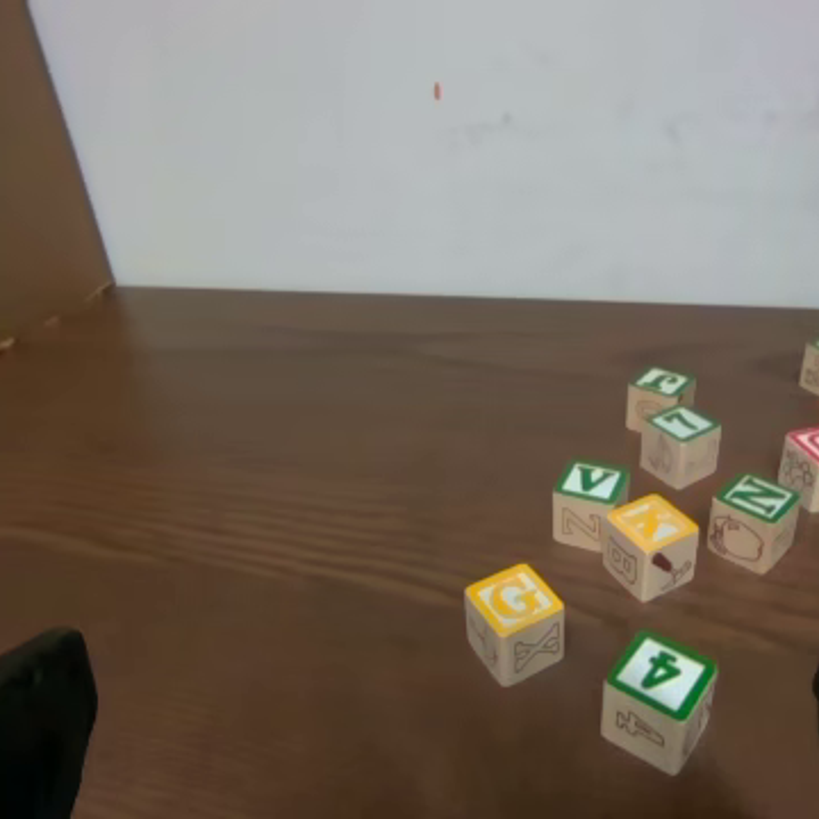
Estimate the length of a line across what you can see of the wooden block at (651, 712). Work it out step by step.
Actual span ≈ 4.0 cm
Endpoints: (632, 751), (683, 649)
Apparent span = √((683 − 632)² + (751 − 649)²) = 114 px
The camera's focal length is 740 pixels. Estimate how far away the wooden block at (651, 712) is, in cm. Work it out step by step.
Distance from the camera = focal length × actual span / apparent span = 740 × 4.0 / 114 = 26.0 cm
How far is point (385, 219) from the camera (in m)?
0.63
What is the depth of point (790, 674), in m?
0.29
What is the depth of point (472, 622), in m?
0.30
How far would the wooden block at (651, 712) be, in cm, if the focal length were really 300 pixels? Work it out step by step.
Distance from the camera = focal length × actual span / apparent span = 300 × 4.0 / 114 = 10.5 cm
